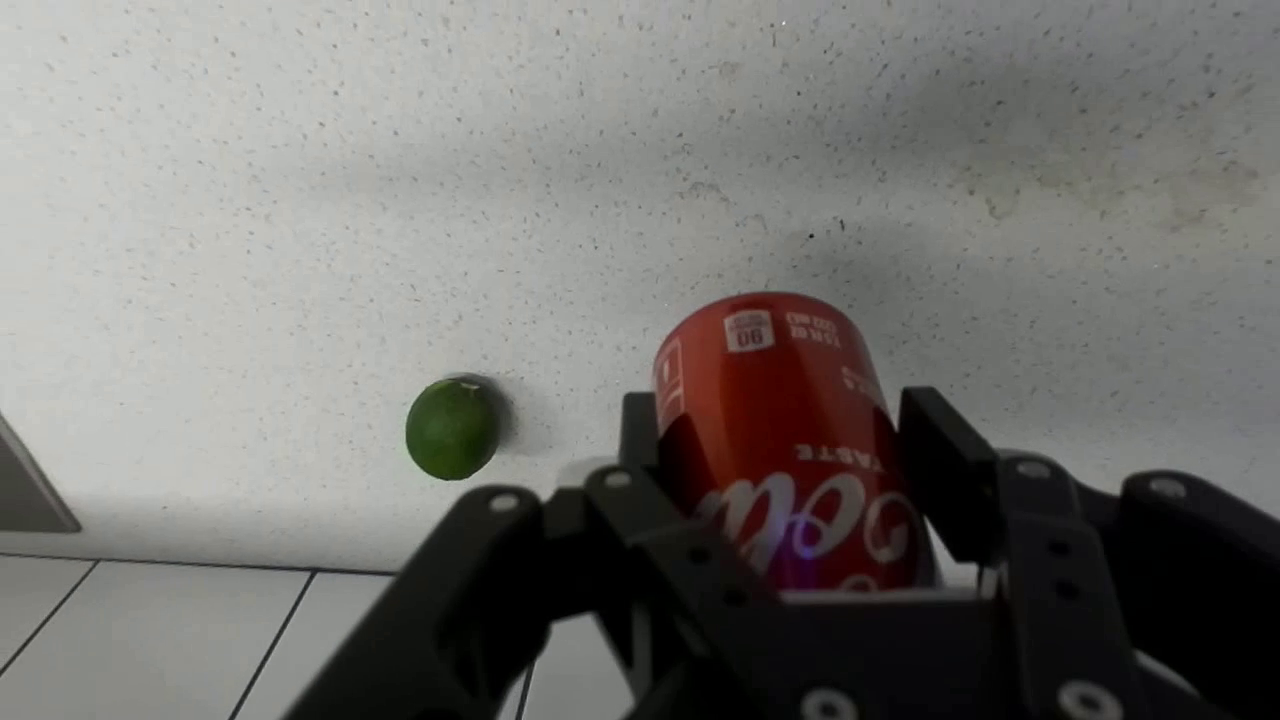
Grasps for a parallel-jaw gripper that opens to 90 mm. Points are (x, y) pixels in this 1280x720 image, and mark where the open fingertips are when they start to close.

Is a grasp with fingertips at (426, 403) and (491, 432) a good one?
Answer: No

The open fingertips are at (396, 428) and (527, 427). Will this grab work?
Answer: Yes

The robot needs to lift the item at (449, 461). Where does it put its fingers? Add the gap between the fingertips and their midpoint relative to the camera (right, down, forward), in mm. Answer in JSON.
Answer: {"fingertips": [[399, 393], [516, 442]], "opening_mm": 78, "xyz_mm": [-118, 42, 460]}

